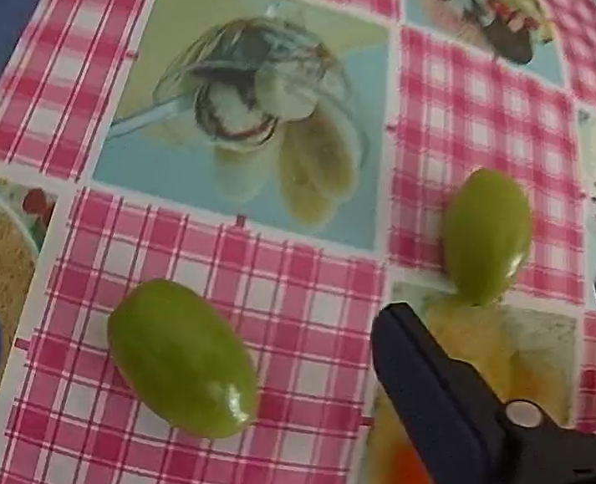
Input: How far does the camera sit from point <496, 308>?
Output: The depth is 22.1 cm.
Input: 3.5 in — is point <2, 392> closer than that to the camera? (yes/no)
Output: No
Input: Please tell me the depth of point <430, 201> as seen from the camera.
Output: It's 22.3 cm away.
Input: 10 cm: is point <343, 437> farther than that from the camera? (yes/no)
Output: Yes
